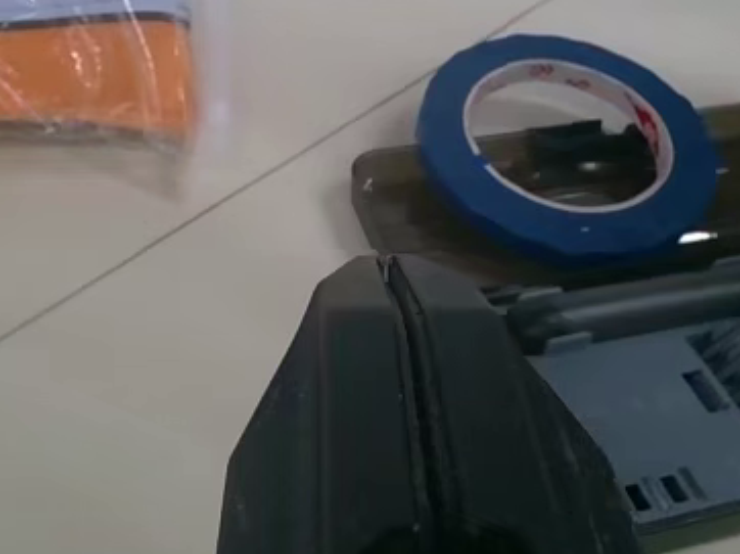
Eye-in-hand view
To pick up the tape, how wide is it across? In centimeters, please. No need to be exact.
It's about 11cm across.
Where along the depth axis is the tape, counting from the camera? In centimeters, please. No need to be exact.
Looks like 29cm.
